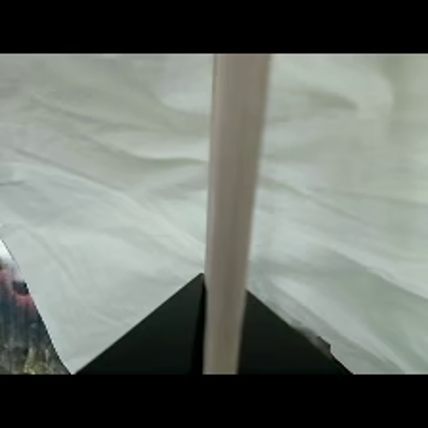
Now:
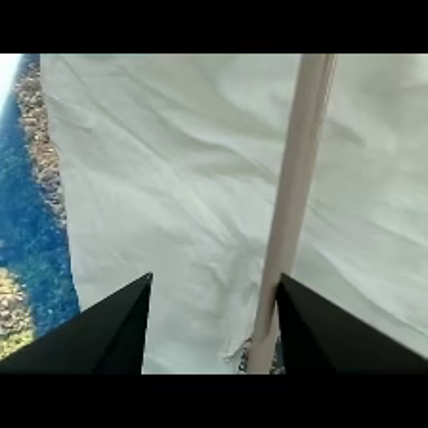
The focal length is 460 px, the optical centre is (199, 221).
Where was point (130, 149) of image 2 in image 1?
[76, 191]
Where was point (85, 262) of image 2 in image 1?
[67, 333]
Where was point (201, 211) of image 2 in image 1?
[182, 240]
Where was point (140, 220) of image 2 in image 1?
[114, 270]
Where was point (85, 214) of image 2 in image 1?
[48, 281]
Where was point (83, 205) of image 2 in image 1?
[42, 270]
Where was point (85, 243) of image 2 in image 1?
[59, 313]
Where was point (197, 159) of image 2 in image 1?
[159, 181]
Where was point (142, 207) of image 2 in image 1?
[111, 254]
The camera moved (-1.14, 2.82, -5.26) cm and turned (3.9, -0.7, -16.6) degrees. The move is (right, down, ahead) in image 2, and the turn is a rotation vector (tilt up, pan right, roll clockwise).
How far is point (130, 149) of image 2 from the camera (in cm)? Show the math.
In image 1: (76, 191)
Lens distortion: small
Corrected for the turn = (76, 191) rotated by (-3.9, 0.7, 16.6) degrees = (92, 189)
Parallax in y = 189 − 149 = 40 px
Pixels from centre = 189 − 221 = -32 px
Depth = (focal length × move down − pixels from centre × move ahead) / parallax = (460 × 2.82 − (-32) × (-5.26)) / 40 = (1297.2 − 168.32) / 40 = 1128.88 / 40 = 28.2 cm
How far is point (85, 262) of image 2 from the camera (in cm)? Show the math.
In image 1: (67, 333)
Lens distortion: small
Corrected for the turn = (67, 333) rotated by (-3.9, 0.7, 16.6) degrees = (40, 323)
Parallax in y = 323 − 262 = 61 px
Pixels from centre = 323 − 221 = 102 px
Depth = (focal length × move down − pixels from centre × move ahead) / parallax = (460 × 2.82 − 102 × (-5.26)) / 61 = (1297.2 − (-536.52)) / 61 = 1833.72 / 61 = 30.1 cm
